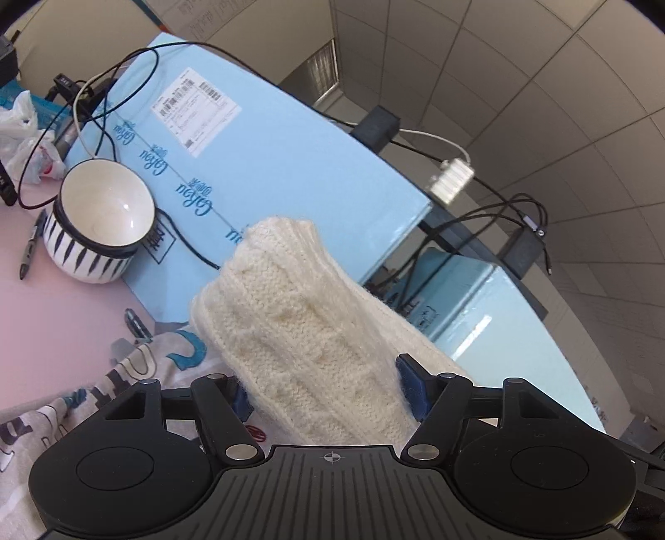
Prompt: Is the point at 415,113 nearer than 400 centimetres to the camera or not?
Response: yes

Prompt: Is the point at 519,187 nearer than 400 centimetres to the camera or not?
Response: yes

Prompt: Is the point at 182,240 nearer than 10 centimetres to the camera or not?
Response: no

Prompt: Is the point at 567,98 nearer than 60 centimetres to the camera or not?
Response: no

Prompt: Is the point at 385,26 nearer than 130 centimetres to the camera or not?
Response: no

